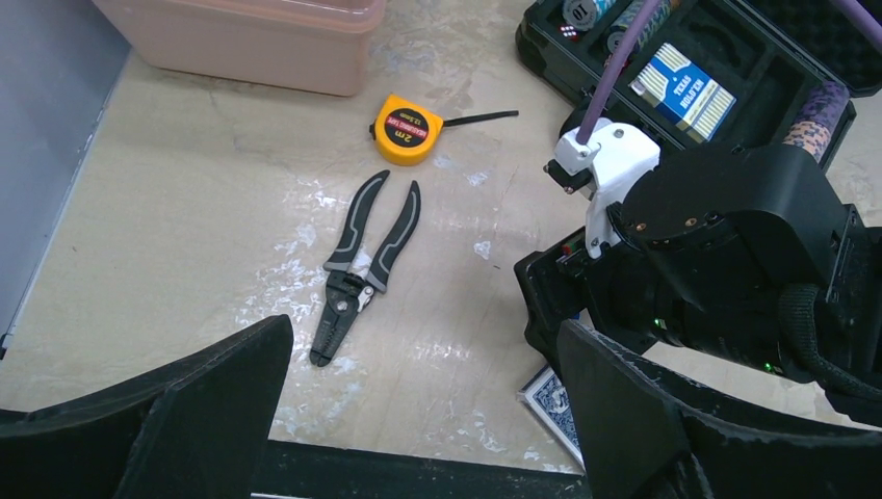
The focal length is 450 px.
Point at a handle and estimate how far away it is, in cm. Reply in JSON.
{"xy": [406, 224], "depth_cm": 39.1}
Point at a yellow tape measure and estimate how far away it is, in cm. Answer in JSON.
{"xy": [406, 129], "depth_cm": 40.5}
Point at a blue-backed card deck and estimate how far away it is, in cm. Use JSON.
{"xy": [543, 397], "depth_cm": 36.7}
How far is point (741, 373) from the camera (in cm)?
43.0
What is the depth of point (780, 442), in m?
0.05
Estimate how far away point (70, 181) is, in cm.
36.3
